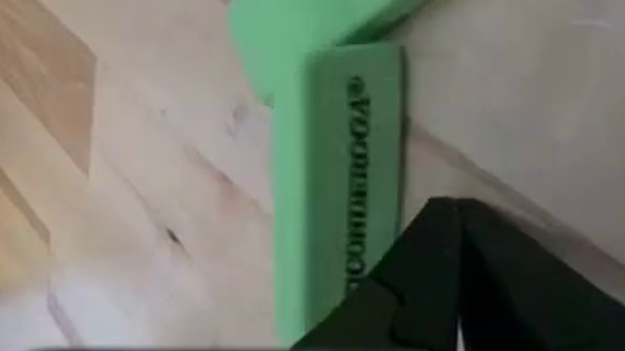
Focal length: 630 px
1. Please report the distance between the lens and the spot at pixel 249,315. Report lengths in millimetres. Return JSON.
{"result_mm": 170}
2. Please report the distance between the lens and the spot at pixel 27,135. Report lengths in millimetres. Return JSON.
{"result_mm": 252}
3. Please report the distance between the lens and the spot at pixel 199,6. Report lengths in millimetres. Return JSON.
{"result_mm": 151}
4. Please report the distance between the lens and the spot at pixel 0,288. Report lengths in millimetres. Return JSON.
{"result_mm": 326}
5. Please report the distance between the lens and the spot at pixel 226,120. Report lengths in millimetres. Return JSON.
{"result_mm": 155}
6. Please report the distance between the lens and the spot at pixel 33,10. Report lengths in millimetres. Return JSON.
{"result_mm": 220}
